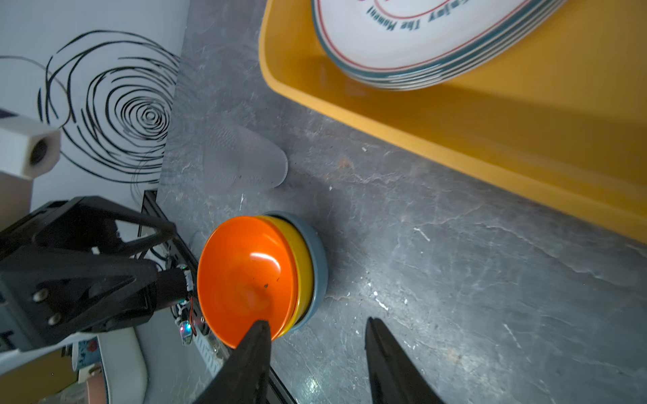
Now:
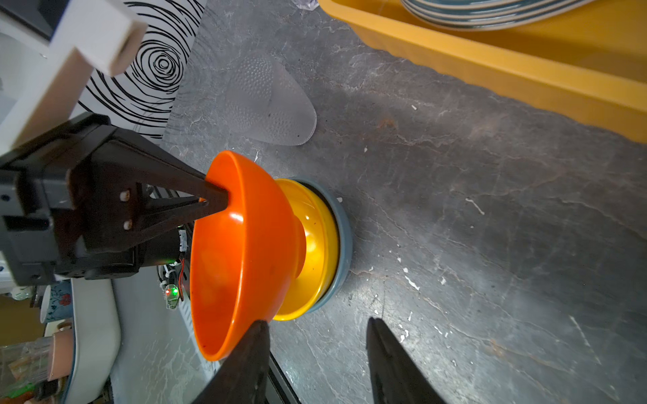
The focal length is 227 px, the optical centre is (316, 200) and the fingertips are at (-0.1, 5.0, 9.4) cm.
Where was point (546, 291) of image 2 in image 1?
[483, 304]
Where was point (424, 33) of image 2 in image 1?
[342, 115]
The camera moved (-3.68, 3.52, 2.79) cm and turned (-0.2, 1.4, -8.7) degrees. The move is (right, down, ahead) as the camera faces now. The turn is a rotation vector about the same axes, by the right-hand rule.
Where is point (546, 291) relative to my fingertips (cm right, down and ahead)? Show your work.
In image 1: (483, 304)
Lens distortion: small
With the camera's turn undone = (483, 304) rotated by (0.2, -1.4, 8.7) degrees = (457, 325)
Parallax in x = 457 - 546 = -89 px
Pixels from centre = 457 - 316 = 141 px
Depth = (focal length · move right - pixels from centre · move ahead) / parallax = (227 · (-3.68) - 141 · 2.79) / (-89) = (-835.36 - 393.39) / (-89) = -1228.75 / (-89) = 13.8 cm
Right of the camera ≈ 14.0 cm
Down from the camera ≈ 5.2 cm
From the fingertips = (right, down, depth) - fingertips = (14.0, 5.2, 13.8) - (-0.1, 5.0, 9.4) = (14.1, 0.2, 4.4) cm
Between the fingers? no
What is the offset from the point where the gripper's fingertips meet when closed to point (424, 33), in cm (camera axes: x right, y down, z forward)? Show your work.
In image 1: (342, 115)
Lens distortion: small
With the camera's turn undone = (342, 115) rotated by (0.2, -1.4, 8.7) degrees = (349, 119)
Parallax in y = 119 - 33 = 86 px
Pixels from centre = 119 - 200 = -81 px
Depth = (focal length · move down - pixels from centre · move ahead) / parallax = (227 · 3.52 - (-81) · 2.79) / 86 = (799.04 - (-225.99)) / 86 = 1025.03 / 86 = 11.9 cm
Right of the camera ≈ 5.7 cm
Down from the camera ≈ -8.3 cm
From the fingertips = (right, down, depth) - fingertips = (5.7, -8.3, 11.9) - (-0.1, 5.0, 9.4) = (5.8, -13.3, 2.5) cm
Between the fingers? no
